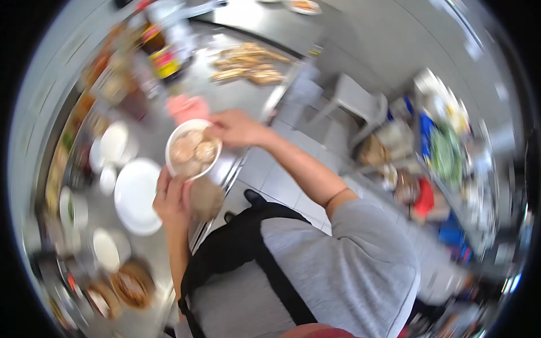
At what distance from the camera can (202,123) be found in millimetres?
297

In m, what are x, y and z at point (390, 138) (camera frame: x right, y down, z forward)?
(0.968, -0.252, 1.147)

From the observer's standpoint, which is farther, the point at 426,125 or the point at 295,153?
the point at 426,125

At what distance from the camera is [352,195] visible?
12.13 inches

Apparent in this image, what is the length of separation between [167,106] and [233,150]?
23.6cm

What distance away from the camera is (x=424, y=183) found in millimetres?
1016

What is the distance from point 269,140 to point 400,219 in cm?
187.6

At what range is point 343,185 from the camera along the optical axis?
0.329 metres

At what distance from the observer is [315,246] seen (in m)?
0.195

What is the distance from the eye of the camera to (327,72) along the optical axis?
106.2 cm

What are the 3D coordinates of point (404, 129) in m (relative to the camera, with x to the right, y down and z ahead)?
(1.015, -0.308, 1.010)

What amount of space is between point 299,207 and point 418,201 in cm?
109.0

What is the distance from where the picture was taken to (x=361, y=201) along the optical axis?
0.797 ft

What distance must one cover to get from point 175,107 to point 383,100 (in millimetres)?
1322

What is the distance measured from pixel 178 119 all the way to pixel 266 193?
98.0 centimetres

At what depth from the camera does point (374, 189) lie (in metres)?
1.313

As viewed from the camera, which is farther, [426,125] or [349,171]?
[349,171]

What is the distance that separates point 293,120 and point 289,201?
26.68 inches

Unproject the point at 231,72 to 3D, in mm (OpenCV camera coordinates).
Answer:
(-120, -296, 466)

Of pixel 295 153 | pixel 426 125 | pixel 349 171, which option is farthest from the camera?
pixel 349 171

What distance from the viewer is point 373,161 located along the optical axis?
1.172 metres

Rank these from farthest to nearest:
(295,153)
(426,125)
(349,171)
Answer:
(349,171), (426,125), (295,153)
